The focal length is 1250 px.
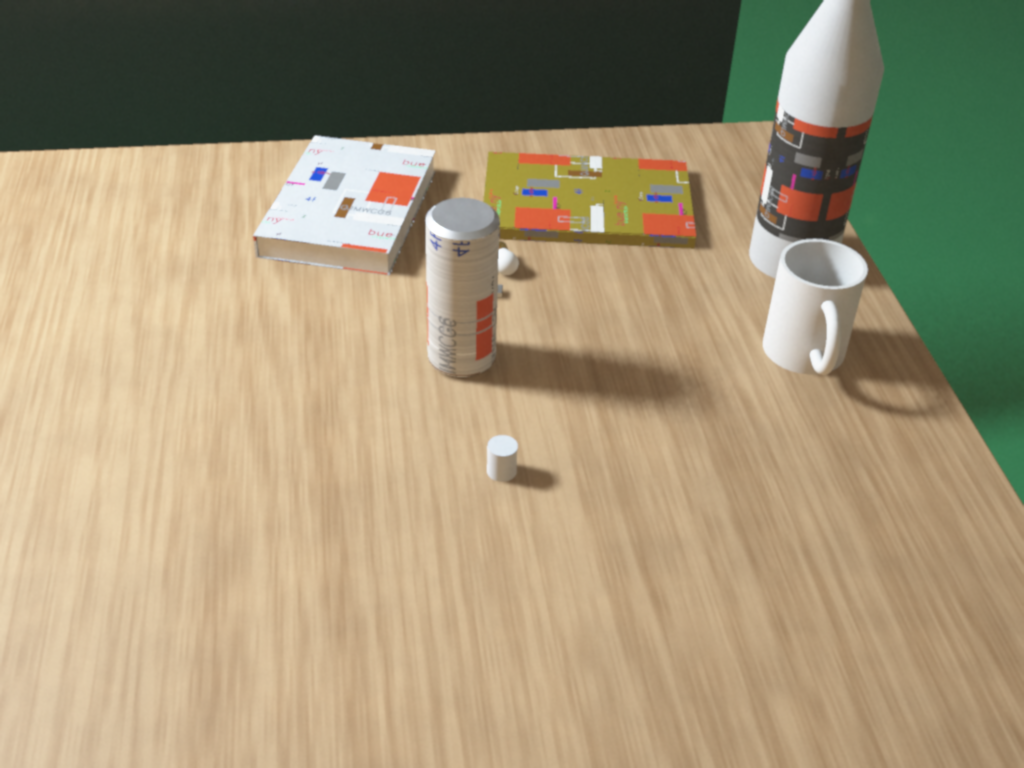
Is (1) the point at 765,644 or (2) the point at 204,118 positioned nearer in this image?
(1) the point at 765,644

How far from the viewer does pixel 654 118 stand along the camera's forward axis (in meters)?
1.53

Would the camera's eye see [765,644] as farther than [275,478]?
No

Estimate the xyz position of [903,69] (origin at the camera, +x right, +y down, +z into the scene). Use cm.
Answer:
(96.6, -77.6, 308.0)

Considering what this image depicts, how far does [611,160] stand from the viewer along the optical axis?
1193mm

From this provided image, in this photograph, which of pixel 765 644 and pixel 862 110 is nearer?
pixel 765 644

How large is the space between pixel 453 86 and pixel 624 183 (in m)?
0.38

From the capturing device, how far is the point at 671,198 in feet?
3.76

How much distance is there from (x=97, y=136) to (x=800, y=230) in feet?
2.75

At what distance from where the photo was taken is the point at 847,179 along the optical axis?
3.324ft

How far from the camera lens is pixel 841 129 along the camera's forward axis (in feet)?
3.20

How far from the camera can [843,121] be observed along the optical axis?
972 millimetres

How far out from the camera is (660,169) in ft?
3.88

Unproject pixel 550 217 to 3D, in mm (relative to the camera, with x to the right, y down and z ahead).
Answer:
(34, -149, 1115)

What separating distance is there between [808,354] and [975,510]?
0.17 m

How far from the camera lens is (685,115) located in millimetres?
1532

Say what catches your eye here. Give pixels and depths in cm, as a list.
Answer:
- cap (502, 458): 86.4 cm
- can (462, 286): 90.1 cm

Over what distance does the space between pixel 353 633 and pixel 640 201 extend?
0.53 meters
